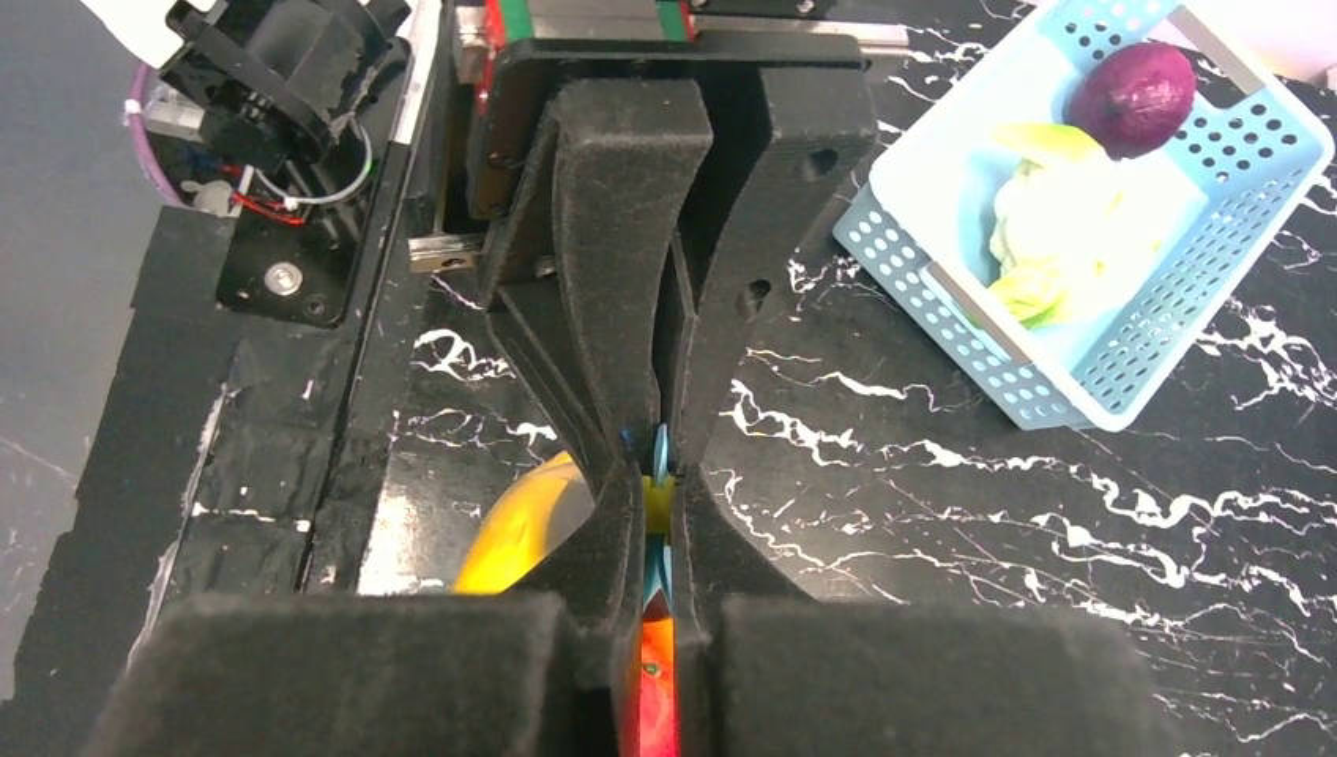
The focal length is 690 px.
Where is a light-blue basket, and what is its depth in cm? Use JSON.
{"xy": [1107, 371], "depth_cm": 44.2}
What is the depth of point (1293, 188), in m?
0.452
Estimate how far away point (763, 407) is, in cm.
43.7
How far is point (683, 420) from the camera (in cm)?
14.8
